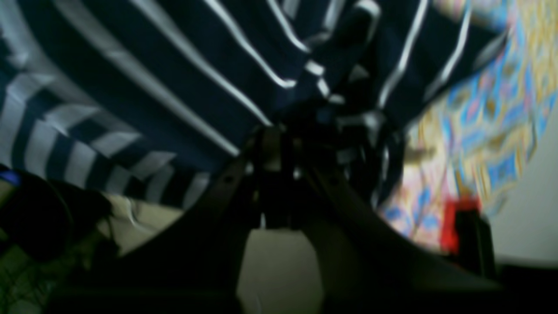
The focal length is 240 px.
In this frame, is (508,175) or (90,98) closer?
(90,98)

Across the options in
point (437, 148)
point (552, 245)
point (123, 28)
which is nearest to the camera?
point (123, 28)

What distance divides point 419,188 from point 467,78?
9.5cm

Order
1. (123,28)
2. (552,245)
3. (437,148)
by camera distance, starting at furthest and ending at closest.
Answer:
(552,245), (437,148), (123,28)

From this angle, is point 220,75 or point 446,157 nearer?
point 220,75

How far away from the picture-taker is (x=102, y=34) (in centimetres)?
15.0

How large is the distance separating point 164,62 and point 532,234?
39.7 cm

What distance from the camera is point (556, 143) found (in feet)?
0.72

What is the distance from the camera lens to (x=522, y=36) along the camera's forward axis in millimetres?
181

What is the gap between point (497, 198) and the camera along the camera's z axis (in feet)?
0.75

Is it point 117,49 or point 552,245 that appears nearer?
point 117,49

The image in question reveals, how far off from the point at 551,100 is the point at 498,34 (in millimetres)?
85

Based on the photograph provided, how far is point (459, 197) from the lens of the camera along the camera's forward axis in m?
0.22

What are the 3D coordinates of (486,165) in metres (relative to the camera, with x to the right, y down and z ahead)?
(0.187, 0.008, 0.214)

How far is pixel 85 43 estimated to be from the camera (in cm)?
15.0

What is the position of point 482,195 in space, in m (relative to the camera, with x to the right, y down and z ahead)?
(0.192, 0.036, 0.224)

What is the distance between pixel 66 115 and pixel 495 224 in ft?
1.27

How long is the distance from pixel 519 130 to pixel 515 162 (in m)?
0.03

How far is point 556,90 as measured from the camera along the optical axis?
200 millimetres

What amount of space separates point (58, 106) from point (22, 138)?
0.04 meters

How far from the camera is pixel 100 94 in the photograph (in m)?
0.16

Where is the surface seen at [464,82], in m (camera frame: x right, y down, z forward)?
(0.142, -0.058, 0.182)

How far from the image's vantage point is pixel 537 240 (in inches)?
10.47
